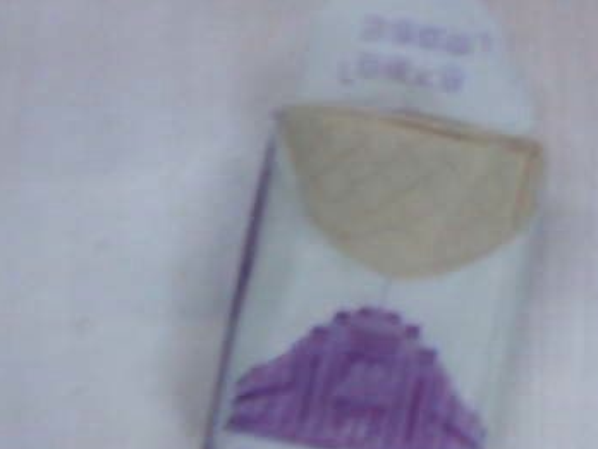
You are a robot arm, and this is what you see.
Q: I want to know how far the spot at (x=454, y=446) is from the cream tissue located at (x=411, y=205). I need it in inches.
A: roughly 1.7 inches
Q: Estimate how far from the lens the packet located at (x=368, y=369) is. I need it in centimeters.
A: The camera is 13.6 centimeters from the packet located at (x=368, y=369).
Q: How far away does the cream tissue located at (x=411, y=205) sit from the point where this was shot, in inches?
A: 5.5 inches from the camera.
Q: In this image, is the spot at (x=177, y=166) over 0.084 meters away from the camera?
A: Yes
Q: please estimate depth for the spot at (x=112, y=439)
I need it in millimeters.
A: The spot at (x=112, y=439) sits about 168 millimeters away.
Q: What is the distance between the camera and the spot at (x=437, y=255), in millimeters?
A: The camera is 138 millimeters from the spot at (x=437, y=255).
